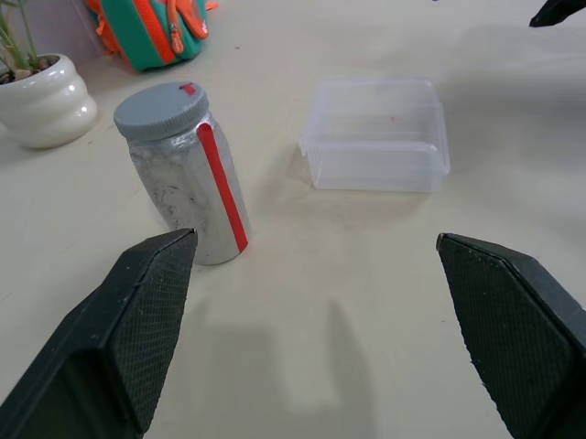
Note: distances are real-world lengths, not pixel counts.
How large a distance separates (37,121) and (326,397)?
413 millimetres

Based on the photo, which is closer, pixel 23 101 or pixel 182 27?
pixel 23 101

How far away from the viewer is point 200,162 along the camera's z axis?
0.184 meters

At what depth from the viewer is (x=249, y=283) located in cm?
22.7

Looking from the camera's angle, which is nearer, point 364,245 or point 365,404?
point 365,404

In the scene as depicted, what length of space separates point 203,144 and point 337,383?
13.5 cm

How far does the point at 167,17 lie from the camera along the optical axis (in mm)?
480

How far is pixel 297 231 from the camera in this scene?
0.827ft

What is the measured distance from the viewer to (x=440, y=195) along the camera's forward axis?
0.253 meters

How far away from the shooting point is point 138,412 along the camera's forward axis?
65 mm

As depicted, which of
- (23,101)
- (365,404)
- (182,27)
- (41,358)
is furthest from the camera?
(182,27)

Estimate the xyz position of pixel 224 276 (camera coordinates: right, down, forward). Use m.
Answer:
(-0.043, 0.036, 0.235)

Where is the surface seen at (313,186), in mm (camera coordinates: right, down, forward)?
(17, -27, 284)

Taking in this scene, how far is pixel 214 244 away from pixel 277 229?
51 mm

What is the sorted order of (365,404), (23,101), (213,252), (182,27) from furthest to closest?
(182,27)
(23,101)
(213,252)
(365,404)

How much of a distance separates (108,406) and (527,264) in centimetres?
8.3

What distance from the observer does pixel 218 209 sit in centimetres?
20.7

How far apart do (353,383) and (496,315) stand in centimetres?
11.5

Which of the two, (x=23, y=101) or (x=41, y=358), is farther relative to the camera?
(x=23, y=101)

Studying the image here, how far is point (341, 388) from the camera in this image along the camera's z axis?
0.173 meters

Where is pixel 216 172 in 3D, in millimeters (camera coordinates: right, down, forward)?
(-40, -26, 193)

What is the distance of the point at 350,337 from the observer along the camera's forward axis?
0.627 ft

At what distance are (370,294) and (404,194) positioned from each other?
0.090 m
